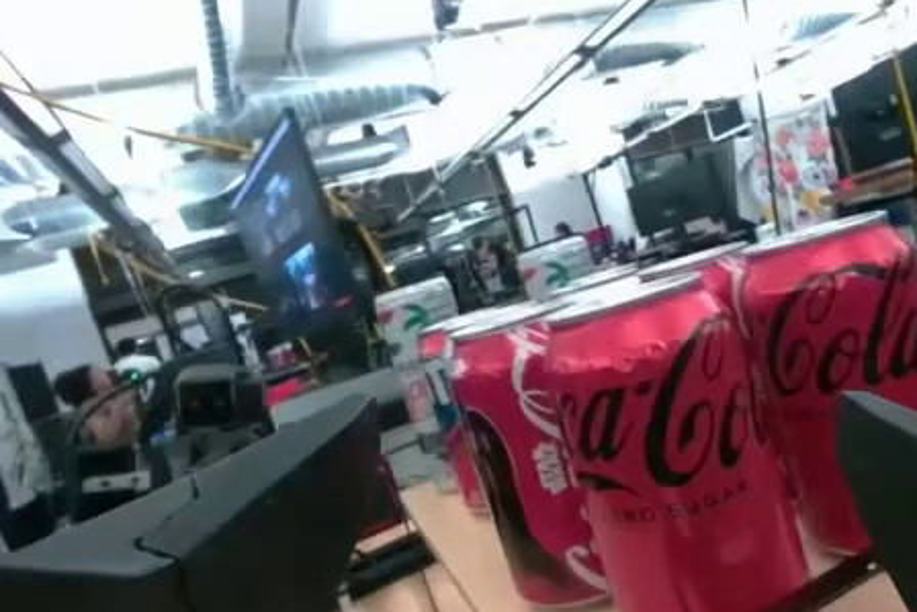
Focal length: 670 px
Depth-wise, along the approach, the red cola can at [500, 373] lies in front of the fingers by 14 cm.
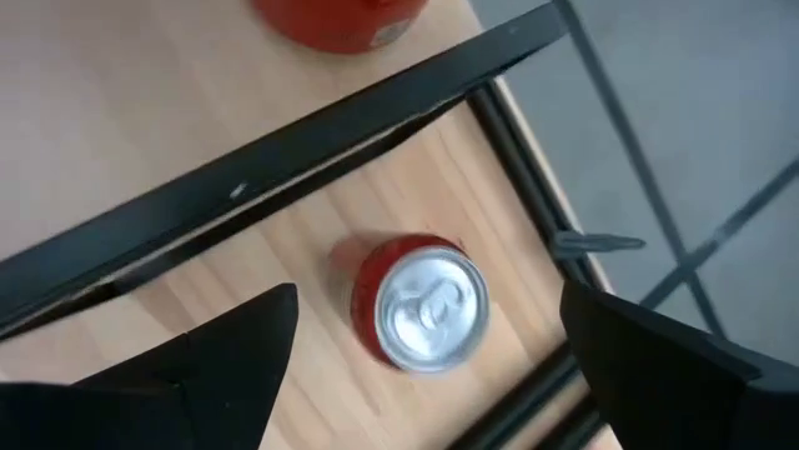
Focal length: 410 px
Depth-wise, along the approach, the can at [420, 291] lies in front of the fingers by 6 cm.
